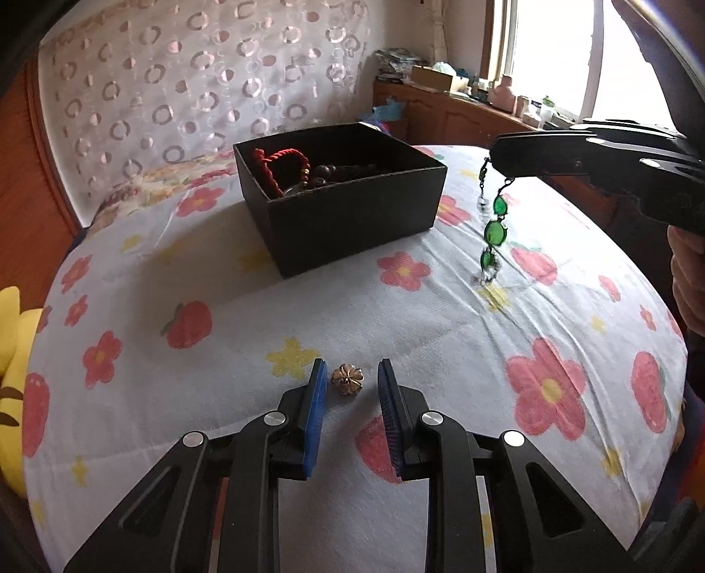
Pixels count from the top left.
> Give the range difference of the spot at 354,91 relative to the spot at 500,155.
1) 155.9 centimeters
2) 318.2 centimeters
1
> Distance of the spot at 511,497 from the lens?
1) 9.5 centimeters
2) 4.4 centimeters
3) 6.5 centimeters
2
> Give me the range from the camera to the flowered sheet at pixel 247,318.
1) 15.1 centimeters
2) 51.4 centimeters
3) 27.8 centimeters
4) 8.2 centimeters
1
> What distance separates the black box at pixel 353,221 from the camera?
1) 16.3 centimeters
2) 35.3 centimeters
1
